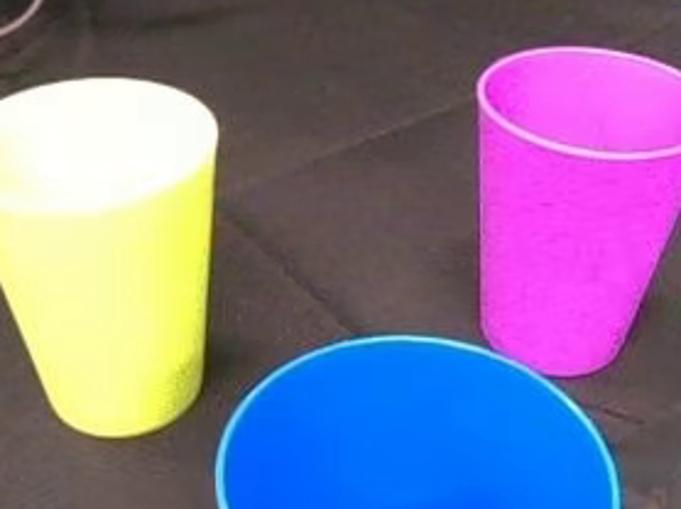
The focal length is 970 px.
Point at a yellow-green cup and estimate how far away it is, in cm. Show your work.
Position in the image: (84, 177)
Opposite edges: (83, 79), (83, 431)
Apparent size = 431 - 79 = 352 px
Actual size: about 9.5 cm
Distance = focal length * actual size / apparent size = 970 * 9.5 / 352 = 26.2 cm
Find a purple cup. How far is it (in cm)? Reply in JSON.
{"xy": [564, 104], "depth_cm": 29.1}
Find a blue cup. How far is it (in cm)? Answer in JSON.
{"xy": [422, 500], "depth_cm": 19.6}
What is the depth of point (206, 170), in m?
0.228
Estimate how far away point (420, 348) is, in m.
0.180
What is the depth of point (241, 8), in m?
0.509
